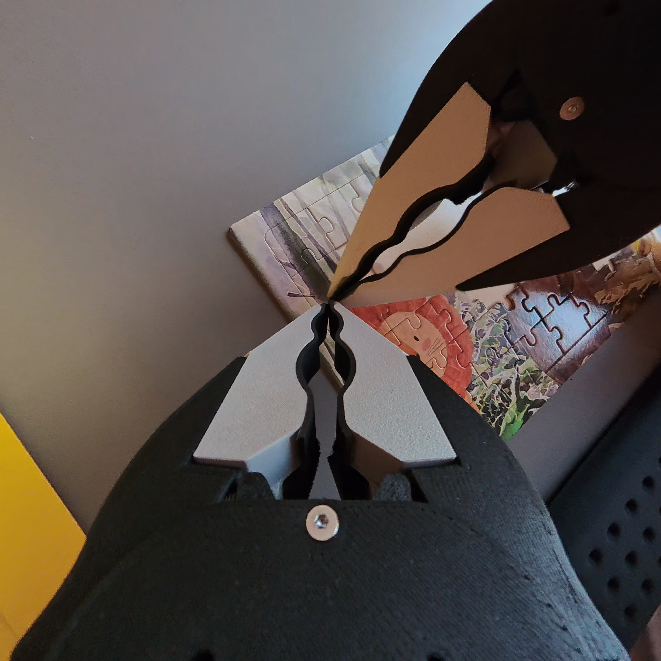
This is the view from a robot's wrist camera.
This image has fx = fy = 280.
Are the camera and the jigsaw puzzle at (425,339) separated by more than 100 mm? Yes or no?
yes

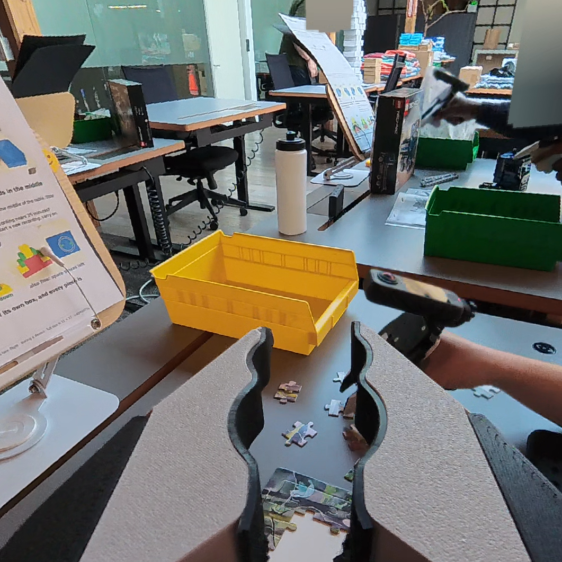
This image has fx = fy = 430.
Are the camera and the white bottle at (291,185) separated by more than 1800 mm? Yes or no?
no

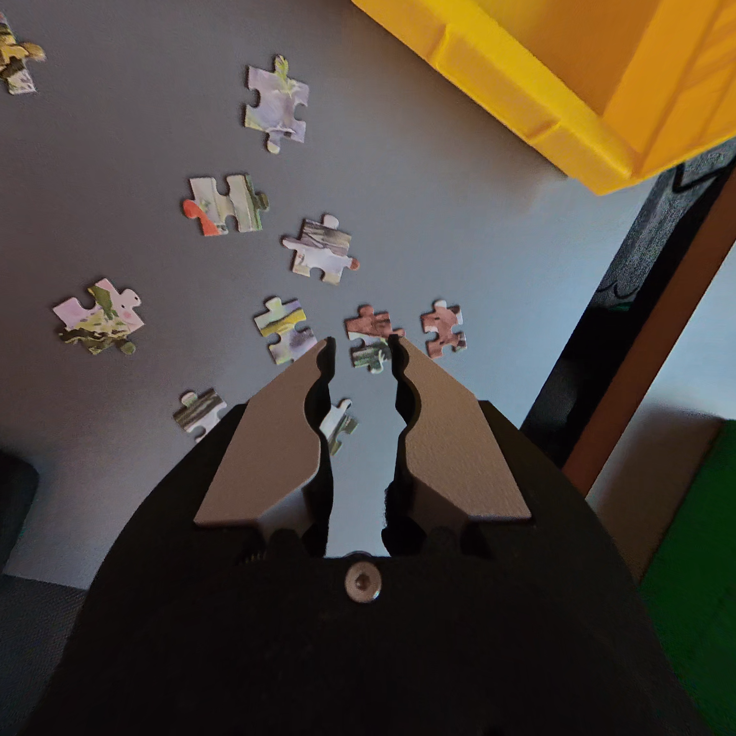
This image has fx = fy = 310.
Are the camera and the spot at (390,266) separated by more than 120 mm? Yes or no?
yes

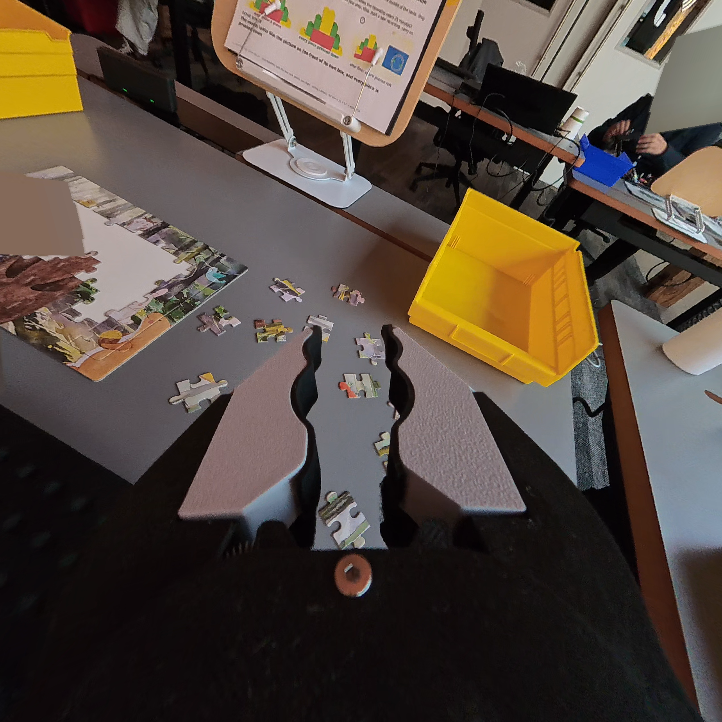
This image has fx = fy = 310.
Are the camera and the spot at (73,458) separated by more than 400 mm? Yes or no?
no

